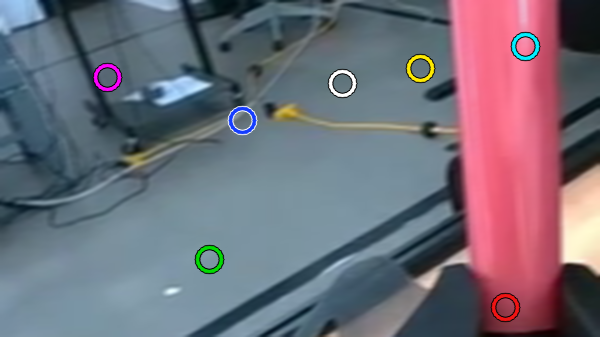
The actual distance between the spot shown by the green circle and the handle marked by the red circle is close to 224 centimetres.
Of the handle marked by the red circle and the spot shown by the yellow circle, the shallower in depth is the handle marked by the red circle.
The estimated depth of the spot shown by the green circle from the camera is 230 centimetres.
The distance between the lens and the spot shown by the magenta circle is 378 centimetres.
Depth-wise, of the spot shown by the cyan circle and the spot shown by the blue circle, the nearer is the spot shown by the cyan circle.
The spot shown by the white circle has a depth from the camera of 329 centimetres.
